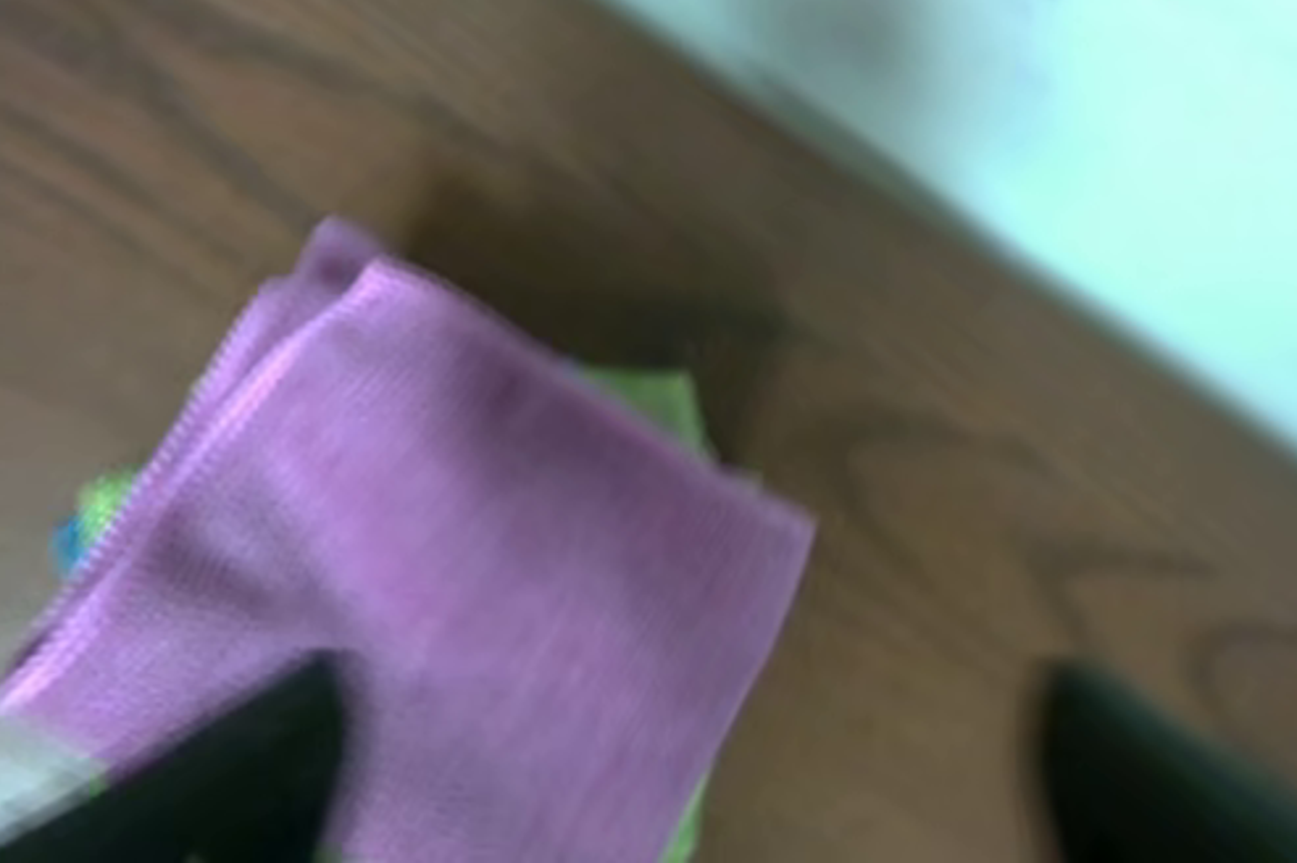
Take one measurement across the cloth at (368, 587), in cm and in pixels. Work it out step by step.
True size ≈ 14.0 cm
Edges: (155, 455), (692, 788)
Size in pixels = sqrt((692 - 155)^2 + (788 - 455)^2) = 632 px
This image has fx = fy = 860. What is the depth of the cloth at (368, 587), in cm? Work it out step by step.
Distance from the camera = focal length * true size / size in pixels = 860 * 14.0 / 632 = 19.1 cm
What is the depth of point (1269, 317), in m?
0.35
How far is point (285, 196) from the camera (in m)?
0.27
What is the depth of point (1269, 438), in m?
0.40
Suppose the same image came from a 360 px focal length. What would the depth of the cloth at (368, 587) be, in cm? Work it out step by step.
Distance from the camera = focal length * true size / size in pixels = 360 * 14.0 / 632 = 8.0 cm
